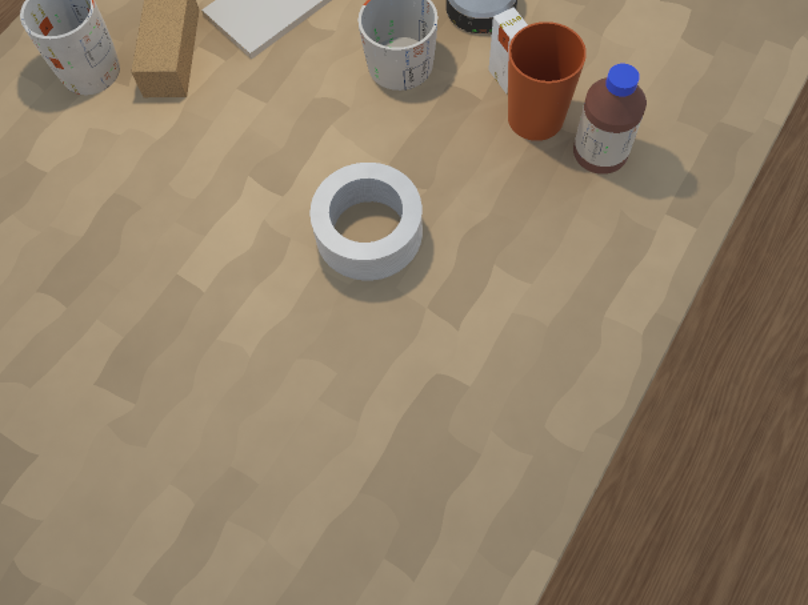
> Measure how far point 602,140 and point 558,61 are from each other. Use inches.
~4.3 in.
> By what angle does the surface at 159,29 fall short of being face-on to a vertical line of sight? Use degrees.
~0°.
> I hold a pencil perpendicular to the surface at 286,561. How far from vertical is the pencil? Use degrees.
~0°.
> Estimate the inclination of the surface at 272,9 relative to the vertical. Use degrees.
~90°.
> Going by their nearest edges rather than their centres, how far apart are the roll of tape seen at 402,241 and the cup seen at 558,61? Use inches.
~5.6 in.
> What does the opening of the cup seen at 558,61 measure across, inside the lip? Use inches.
~2.9 in.
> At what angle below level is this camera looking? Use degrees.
~66°.
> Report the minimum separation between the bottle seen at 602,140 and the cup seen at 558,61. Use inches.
~0.6 in.
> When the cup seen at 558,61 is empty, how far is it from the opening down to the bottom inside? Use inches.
~4.1 in.
